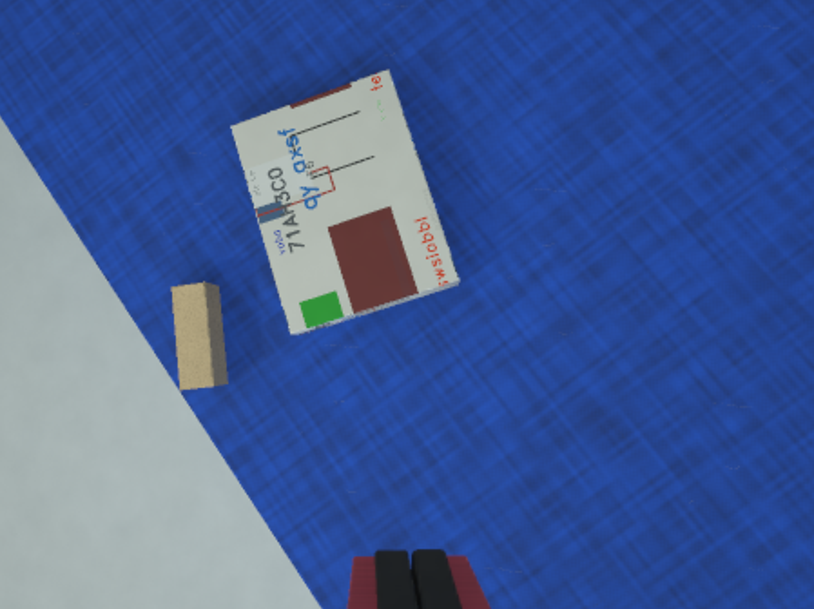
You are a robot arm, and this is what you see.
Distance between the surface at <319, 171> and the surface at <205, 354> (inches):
5.3
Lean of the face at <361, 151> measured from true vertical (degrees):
90
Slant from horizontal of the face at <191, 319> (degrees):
0
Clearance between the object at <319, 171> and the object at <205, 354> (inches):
1.8
